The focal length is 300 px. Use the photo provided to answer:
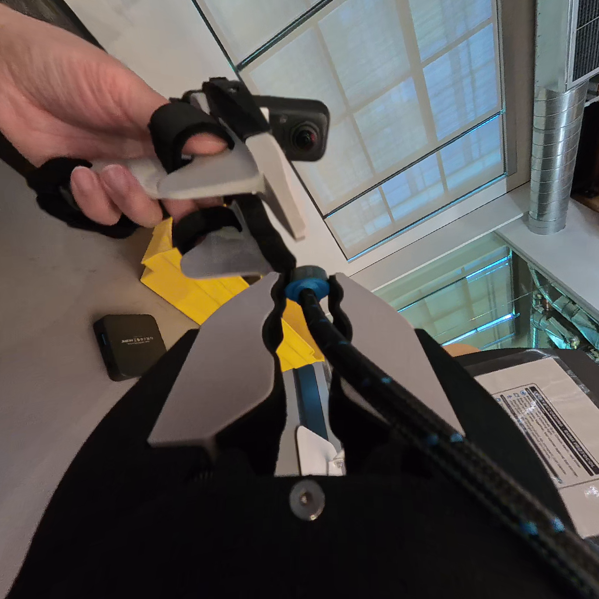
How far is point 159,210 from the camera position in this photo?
0.614 ft

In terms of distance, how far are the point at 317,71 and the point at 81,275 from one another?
2.859 m

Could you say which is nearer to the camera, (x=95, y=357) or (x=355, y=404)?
(x=355, y=404)

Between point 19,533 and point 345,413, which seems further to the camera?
point 19,533

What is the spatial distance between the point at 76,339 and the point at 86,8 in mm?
2838

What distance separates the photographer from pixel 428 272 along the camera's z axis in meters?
3.669

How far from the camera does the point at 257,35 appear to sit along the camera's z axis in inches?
86.85

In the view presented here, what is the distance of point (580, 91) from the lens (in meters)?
2.002

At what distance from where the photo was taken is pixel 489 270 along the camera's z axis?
4.321m

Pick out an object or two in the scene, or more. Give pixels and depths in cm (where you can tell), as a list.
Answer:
- black switch (130, 345): 28.6 cm
- black braided HDMI cable (398, 398)
- laminated sheet (570, 437): 38.2 cm

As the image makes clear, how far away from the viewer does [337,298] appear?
12.1 cm

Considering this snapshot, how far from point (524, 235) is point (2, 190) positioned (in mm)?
3939

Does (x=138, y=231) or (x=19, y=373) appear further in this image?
(x=138, y=231)

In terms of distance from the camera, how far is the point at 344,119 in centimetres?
268.5

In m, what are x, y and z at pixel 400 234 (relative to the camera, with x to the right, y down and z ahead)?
(1.242, -0.804, 3.545)

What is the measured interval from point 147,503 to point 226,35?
296.7 cm

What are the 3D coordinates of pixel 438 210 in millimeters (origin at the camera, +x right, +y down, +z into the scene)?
(1679, -1077, 3457)

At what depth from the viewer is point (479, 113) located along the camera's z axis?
2.791 meters
